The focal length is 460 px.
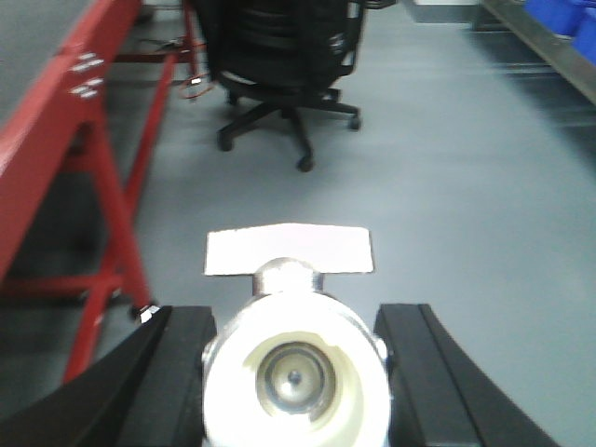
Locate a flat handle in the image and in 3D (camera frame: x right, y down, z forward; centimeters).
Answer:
[290, 250], at (0.1, 1.4, 13.3)

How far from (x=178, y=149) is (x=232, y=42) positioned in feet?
1.63

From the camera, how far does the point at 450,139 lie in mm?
1943

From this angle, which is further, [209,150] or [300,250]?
[209,150]

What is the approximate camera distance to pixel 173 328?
10.4cm

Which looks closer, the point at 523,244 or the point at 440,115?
the point at 523,244

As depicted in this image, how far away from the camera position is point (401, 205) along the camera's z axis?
5.373ft

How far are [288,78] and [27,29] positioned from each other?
0.89 metres

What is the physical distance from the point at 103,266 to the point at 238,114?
1.02m

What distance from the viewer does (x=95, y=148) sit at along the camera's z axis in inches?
35.98

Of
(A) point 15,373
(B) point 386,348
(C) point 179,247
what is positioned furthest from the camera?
(C) point 179,247

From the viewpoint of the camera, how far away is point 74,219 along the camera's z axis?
153.3 cm

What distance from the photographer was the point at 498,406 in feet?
0.25

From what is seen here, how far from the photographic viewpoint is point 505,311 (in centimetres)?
133.2

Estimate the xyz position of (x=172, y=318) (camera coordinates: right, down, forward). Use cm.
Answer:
(-2.7, 2.7, 10.8)

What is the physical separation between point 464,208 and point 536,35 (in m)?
0.96

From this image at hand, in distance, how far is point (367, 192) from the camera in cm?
168.1

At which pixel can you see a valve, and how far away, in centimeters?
[295,377], 10.5 centimeters

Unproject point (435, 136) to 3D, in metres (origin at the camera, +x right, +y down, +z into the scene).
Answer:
(0.626, -0.282, 1.952)
